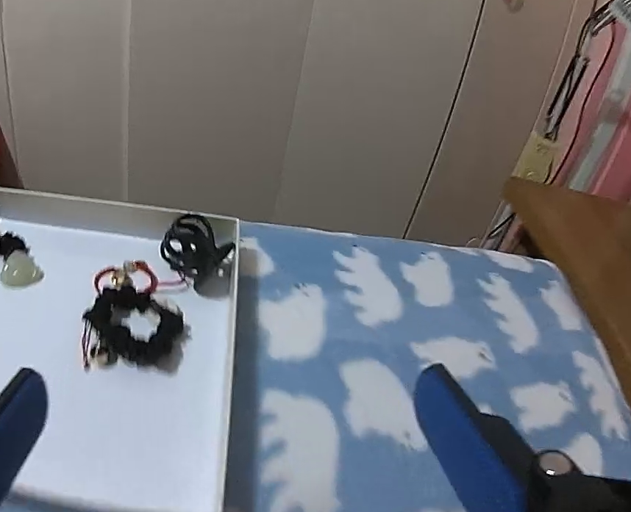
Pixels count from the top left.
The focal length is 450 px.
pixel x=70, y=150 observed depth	100 centimeters
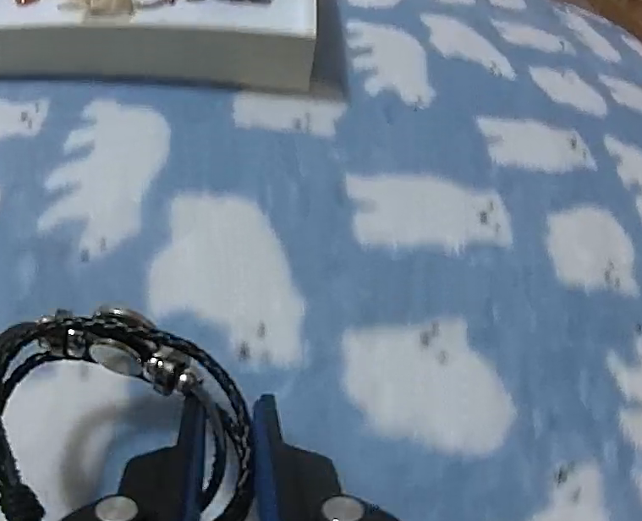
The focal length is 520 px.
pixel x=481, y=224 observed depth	22 centimeters
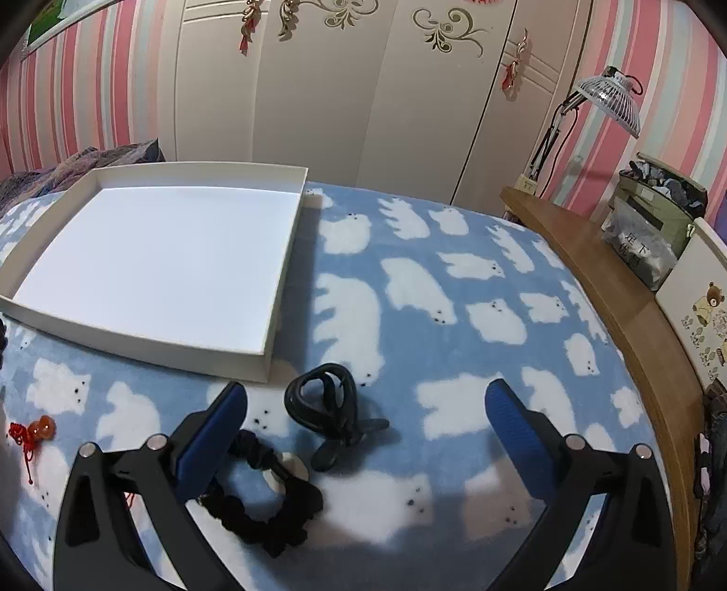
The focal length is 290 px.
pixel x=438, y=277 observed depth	25 centimeters
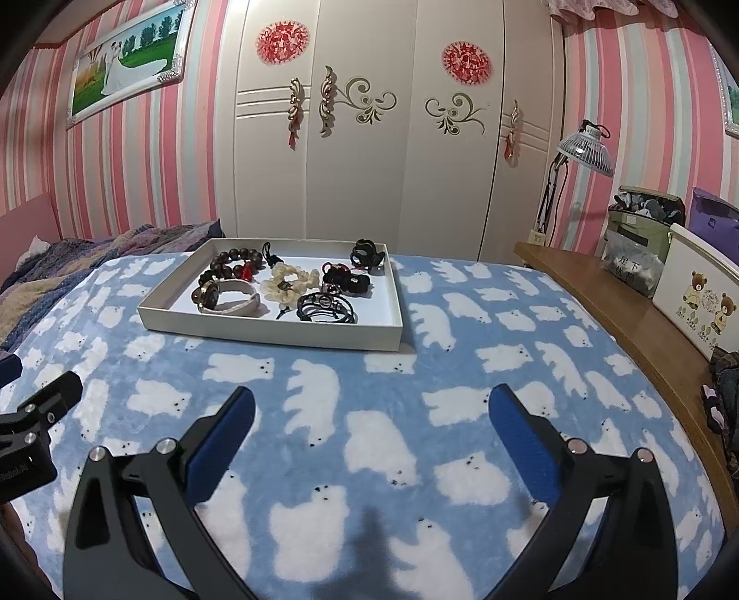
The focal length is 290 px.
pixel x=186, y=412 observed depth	20 centimeters
